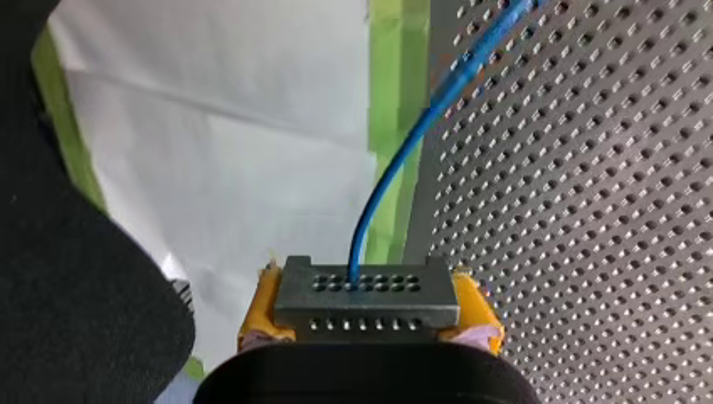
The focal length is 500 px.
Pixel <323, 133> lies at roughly 48.3 centimeters from the camera.
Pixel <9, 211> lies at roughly 58.5 centimeters from the camera.
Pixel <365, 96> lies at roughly 44.7 centimeters from the camera.
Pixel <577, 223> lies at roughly 43.3 centimeters from the camera.
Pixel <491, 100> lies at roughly 40.7 centimeters from the camera.
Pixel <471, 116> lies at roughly 42.2 centimeters from the camera.
